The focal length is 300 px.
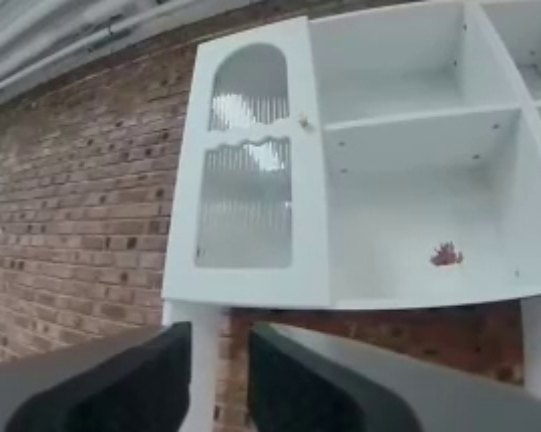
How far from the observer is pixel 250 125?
60.3 centimetres

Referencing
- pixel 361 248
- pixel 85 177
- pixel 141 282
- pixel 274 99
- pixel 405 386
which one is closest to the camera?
pixel 405 386

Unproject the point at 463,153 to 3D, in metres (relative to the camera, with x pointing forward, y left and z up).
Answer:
(0.653, -0.450, 0.132)

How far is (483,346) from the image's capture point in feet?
2.138

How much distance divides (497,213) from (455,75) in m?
0.406

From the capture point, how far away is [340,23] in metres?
0.664

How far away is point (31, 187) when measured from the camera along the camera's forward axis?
1.279 meters

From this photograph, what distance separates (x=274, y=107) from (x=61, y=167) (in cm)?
120.7

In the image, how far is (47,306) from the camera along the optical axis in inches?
40.00

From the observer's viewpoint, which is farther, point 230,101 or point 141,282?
point 141,282

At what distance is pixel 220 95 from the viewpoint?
65.6cm

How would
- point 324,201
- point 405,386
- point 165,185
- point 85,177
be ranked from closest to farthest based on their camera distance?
point 405,386 → point 324,201 → point 165,185 → point 85,177

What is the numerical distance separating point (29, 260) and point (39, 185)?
1.290 ft

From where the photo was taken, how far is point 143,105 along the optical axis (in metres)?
1.206

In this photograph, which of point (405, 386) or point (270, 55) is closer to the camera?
point (405, 386)

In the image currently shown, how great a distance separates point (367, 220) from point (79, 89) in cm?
166.5

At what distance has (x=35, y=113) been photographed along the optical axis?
4.994ft

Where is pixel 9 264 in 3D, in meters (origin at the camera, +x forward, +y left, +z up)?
(1.158, 1.244, -0.276)

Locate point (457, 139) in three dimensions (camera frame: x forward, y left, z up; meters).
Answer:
(0.596, -0.400, 0.150)

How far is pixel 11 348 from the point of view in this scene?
1003 mm

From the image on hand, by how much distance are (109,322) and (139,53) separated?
1.322 meters

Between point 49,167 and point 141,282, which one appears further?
point 49,167

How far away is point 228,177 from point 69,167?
1084mm
